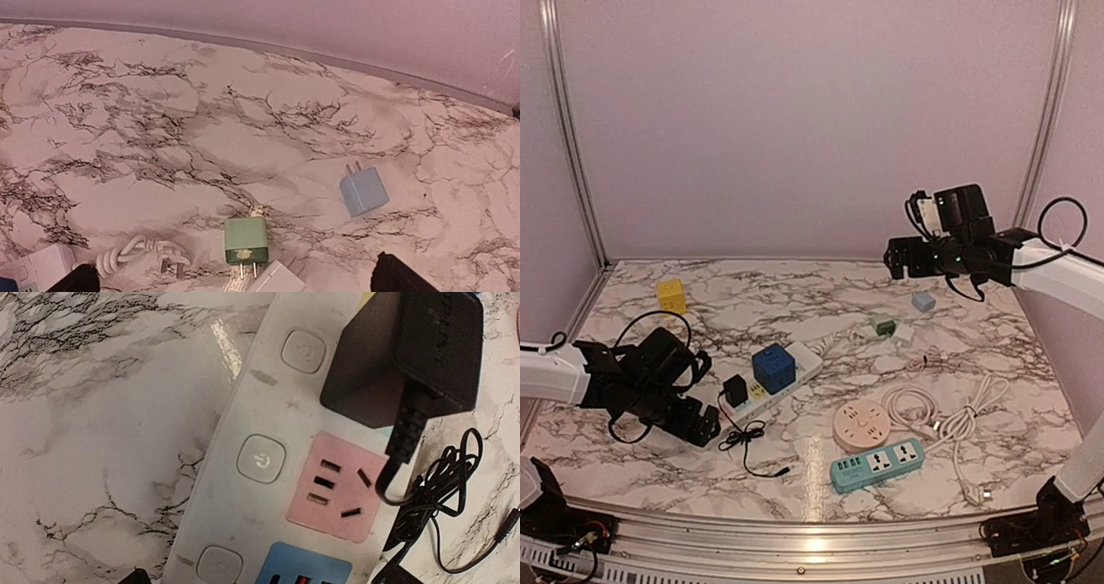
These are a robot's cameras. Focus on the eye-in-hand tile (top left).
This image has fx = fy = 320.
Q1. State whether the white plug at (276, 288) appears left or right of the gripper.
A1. For the white plug at (276, 288), it's right.

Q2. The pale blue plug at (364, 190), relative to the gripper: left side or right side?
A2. Right, judging by the image.

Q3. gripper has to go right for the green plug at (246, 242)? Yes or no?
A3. Yes.

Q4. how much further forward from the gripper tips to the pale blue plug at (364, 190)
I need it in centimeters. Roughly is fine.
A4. 18 cm from the fingertips.

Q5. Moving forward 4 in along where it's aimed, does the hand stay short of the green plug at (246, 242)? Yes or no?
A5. Yes.

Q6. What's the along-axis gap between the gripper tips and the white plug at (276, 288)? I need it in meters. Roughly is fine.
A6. I'd say 0.11 m.

